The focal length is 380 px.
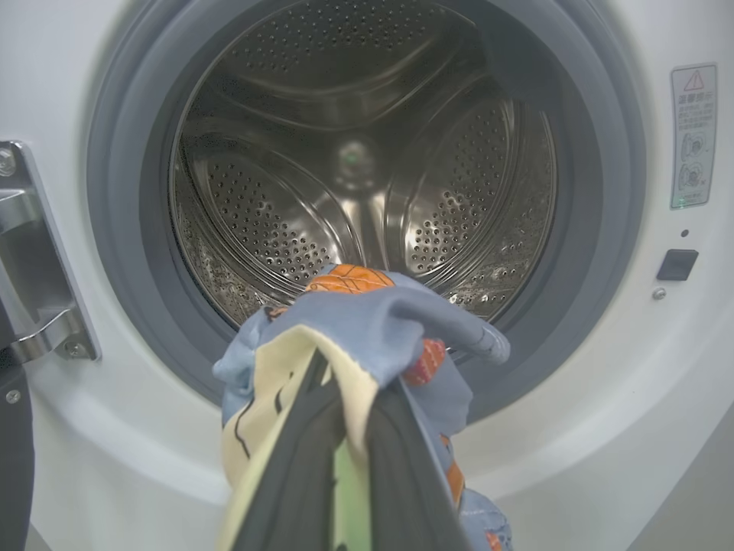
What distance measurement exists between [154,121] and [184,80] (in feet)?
0.082

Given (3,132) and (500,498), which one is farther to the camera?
(500,498)

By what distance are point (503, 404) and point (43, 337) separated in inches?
12.26

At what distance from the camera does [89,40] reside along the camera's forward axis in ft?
0.524

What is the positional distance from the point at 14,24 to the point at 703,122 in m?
0.353

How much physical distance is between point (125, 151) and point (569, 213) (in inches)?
10.67

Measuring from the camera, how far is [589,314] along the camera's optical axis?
0.260m

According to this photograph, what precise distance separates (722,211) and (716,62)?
0.301 feet

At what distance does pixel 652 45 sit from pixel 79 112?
0.289 m

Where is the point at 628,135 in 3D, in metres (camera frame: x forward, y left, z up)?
(0.205, -0.145, 0.077)

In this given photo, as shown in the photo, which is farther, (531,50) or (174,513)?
(174,513)

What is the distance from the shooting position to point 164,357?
251 millimetres

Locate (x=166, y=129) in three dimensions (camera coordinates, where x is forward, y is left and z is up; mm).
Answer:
(194, 107, 78)

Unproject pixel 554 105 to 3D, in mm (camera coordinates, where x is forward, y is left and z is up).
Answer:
(215, -109, 99)

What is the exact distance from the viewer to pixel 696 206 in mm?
229

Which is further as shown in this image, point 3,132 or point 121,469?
point 121,469

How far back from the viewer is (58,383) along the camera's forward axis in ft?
0.806

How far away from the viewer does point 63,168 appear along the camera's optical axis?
187mm

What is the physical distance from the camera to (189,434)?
284 mm

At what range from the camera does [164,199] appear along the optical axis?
0.228m

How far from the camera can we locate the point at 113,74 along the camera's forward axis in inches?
6.57
